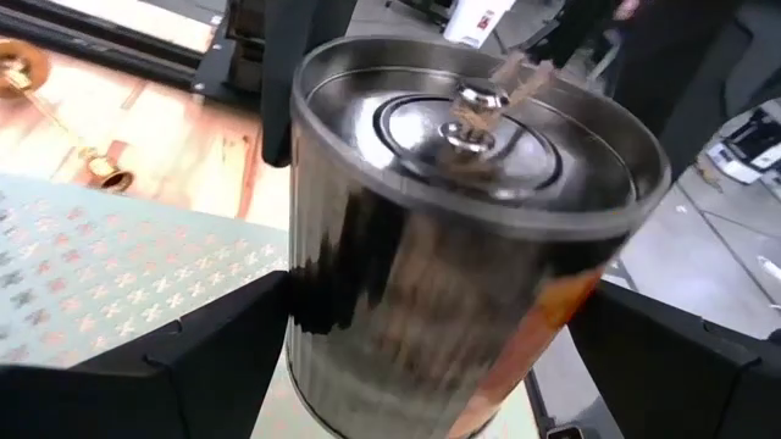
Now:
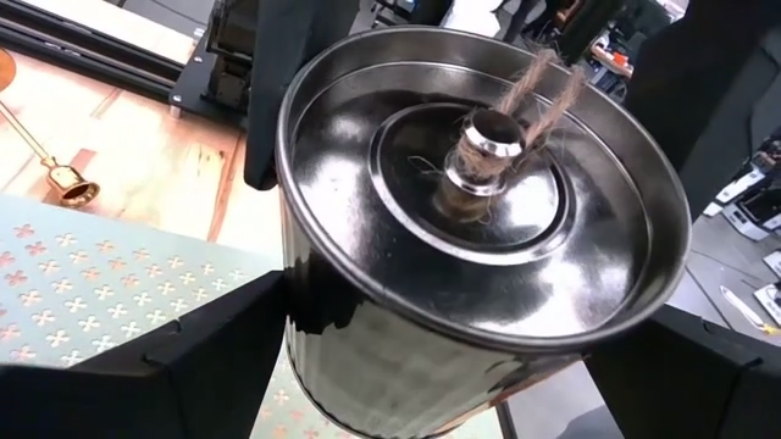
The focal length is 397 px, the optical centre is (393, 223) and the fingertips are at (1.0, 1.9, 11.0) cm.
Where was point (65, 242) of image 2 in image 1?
[109, 224]
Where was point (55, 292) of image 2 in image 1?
[105, 268]
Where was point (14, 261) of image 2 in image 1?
[67, 241]
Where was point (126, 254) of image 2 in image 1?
[165, 233]
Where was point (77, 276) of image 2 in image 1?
[123, 254]
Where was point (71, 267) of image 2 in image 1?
[117, 246]
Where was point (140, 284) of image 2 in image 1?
[181, 258]
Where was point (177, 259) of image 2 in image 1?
[212, 236]
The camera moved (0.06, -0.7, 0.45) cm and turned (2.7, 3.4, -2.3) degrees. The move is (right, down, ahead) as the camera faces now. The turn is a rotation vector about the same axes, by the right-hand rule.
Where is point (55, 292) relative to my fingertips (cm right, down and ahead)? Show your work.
Match in image 1: (105, 268)
Lens distortion: small
Without the rotation = (105, 268) rotated by (-2.7, -3.4, 2.3) degrees = (63, 277)
Shift in y = 277 - 292 = -15 px
Pixels from centre = 277 - 223 = 54 px
Depth = (focal length * move down - pixels from centre * move ahead) / shift = (397 * (-0.7) - 54 * 0.45) / (-15) = (-277.9 - 24.3) / (-15) = -302.2 / (-15) = 20.1 cm
Right of the camera ~ -17.4 cm
Down from the camera ~ 3.5 cm
Offset = (right, down, depth) - fingertips = (-17.4, 3.5, 20.1) - (1.0, 1.9, 11.0) = (-18.4, 1.6, 9.1) cm
Between the fingers? no
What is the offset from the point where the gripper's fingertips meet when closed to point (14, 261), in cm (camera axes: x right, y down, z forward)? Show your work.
Match in image 1: (67, 241)
Lens distortion: small
Without the rotation = (67, 241) rotated by (-2.7, -3.4, 2.3) degrees = (24, 247)
Shift in y = 247 - 261 = -14 px
Pixels from centre = 247 - 223 = 24 px
Depth = (focal length * move down - pixels from centre * move ahead) / shift = (397 * (-0.7) - 24 * 0.45) / (-14) = (-277.9 - 10.8) / (-14) = -288.7 / (-14) = 20.6 cm
Right of the camera ~ -20.0 cm
Down from the camera ~ 2.0 cm
Offset = (right, down, depth) - fingertips = (-20.0, 2.0, 20.6) - (1.0, 1.9, 11.0) = (-21.0, 0.1, 9.6) cm
Between the fingers? no
